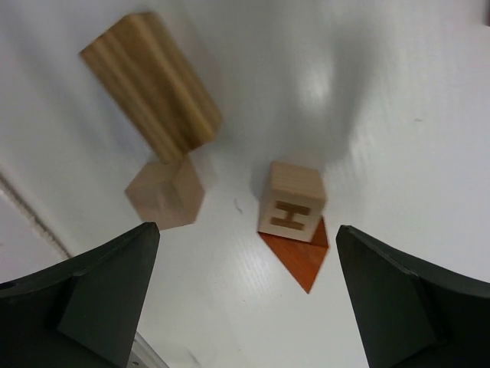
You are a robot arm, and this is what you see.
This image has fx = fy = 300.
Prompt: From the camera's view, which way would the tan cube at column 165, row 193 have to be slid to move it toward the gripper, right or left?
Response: Right

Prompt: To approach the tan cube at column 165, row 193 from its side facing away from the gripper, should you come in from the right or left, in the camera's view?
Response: Left

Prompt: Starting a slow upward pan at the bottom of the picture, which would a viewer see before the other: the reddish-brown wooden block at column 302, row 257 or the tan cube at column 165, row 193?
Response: The reddish-brown wooden block

